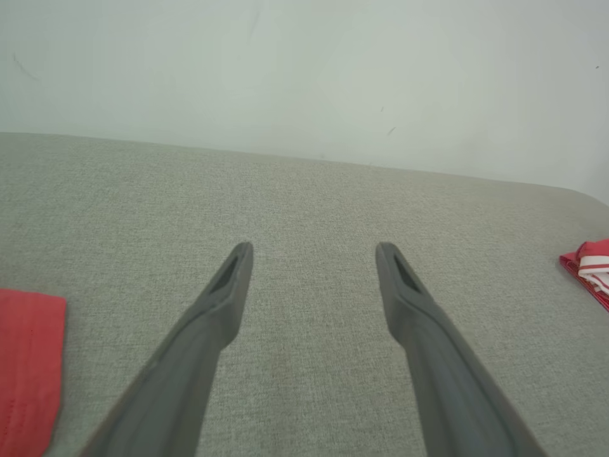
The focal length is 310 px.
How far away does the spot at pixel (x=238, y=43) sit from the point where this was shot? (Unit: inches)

17.0 inches

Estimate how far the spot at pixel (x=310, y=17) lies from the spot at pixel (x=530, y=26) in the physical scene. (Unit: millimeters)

374 millimeters

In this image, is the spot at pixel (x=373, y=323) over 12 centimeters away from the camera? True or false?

true

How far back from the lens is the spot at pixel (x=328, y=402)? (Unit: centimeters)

17.0 centimeters

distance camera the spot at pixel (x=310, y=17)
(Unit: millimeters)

427 millimeters

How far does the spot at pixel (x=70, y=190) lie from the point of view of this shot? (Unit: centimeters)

25.6 centimeters

